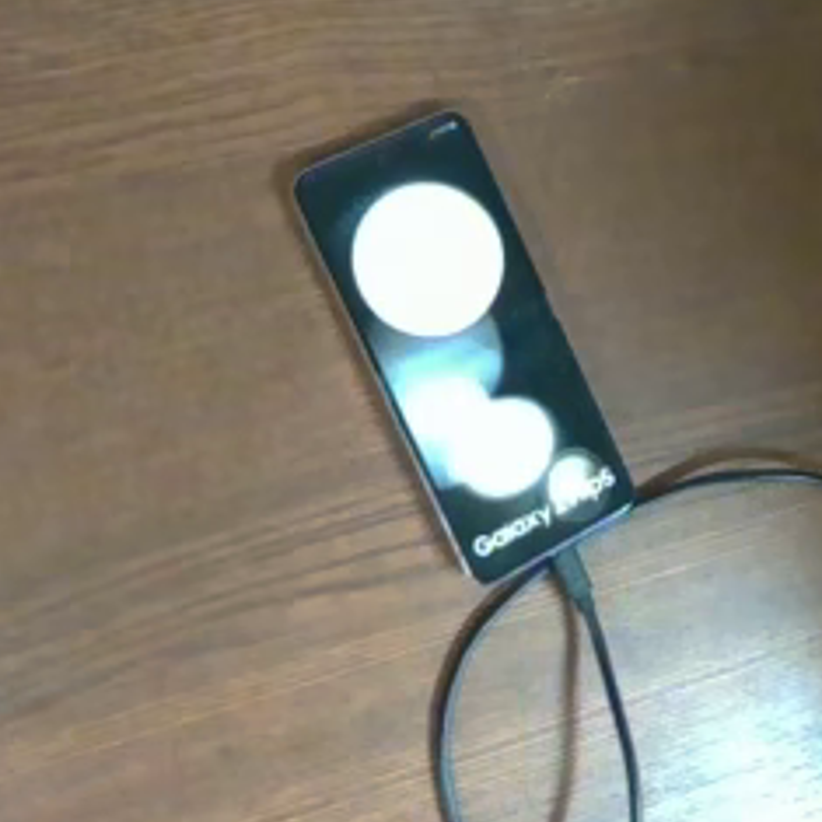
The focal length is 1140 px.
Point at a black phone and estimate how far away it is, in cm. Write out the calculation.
Location: (404, 215)
Edge pixels: (371, 141), (557, 548)
Size in the image = √((557 - 371)² + (548 - 141)²) = 447 px
True size ≈ 16.5 cm
Distance = focal length × true size / size in the image = 1140 × 16.5 / 447 = 42.1 cm
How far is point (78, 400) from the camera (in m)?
0.388
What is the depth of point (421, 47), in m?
0.431
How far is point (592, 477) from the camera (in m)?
0.429
